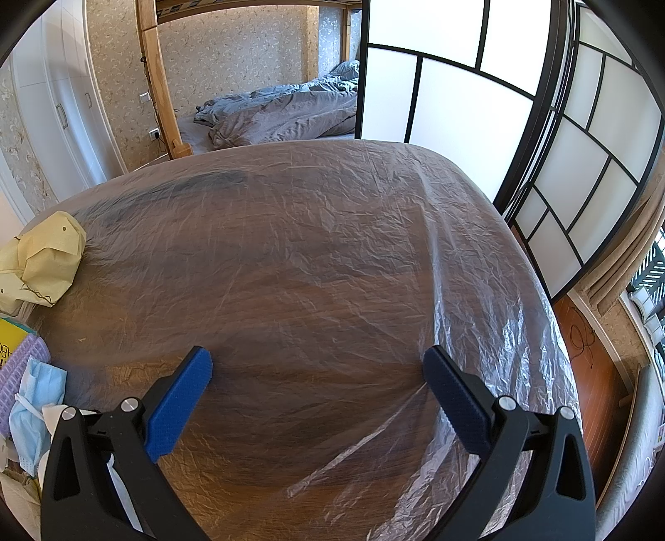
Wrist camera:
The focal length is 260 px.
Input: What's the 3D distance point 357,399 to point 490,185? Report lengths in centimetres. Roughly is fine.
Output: 104
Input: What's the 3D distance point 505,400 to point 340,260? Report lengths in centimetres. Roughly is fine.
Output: 11
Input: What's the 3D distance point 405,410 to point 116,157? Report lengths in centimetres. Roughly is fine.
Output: 257
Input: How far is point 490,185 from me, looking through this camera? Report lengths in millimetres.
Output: 792
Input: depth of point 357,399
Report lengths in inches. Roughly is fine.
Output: 4
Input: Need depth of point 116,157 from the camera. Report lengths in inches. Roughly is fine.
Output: 59
